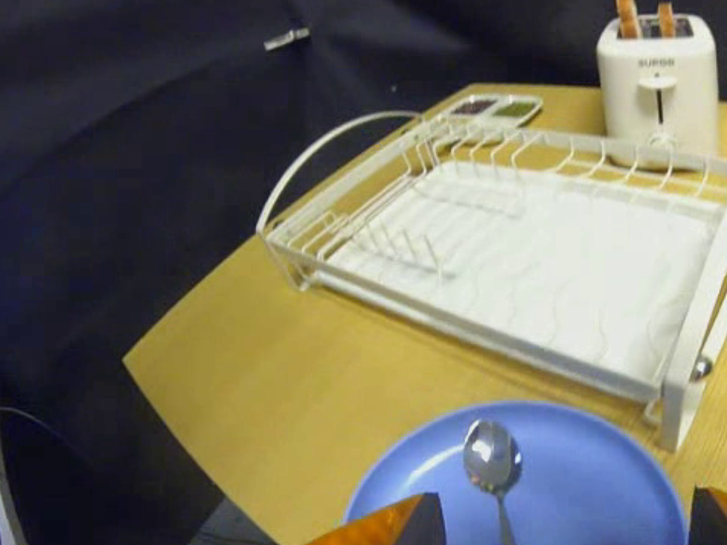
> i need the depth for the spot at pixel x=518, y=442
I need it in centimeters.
About 27.8 cm
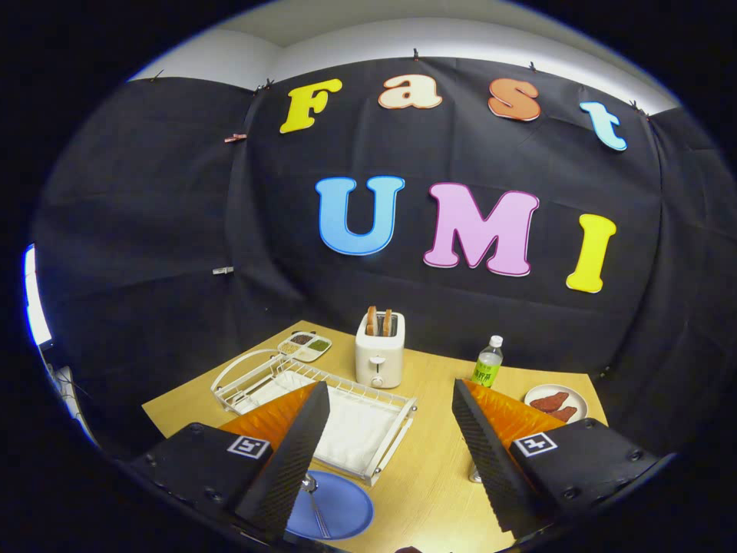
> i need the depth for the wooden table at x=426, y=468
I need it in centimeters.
About 33.1 cm
